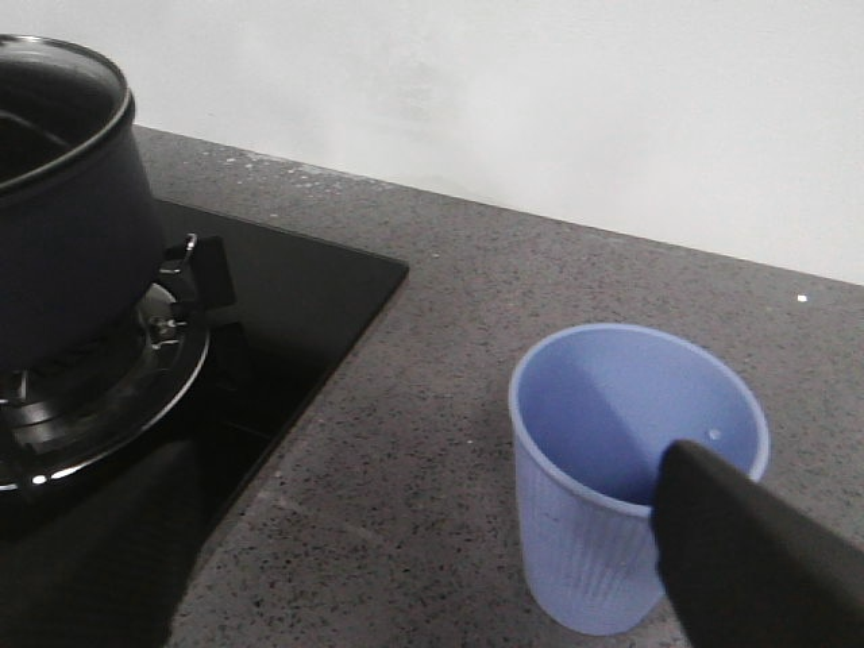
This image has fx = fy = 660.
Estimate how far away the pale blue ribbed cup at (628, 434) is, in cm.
25.6
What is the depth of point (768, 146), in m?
0.40
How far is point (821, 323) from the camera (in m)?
0.40
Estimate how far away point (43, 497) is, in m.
0.30
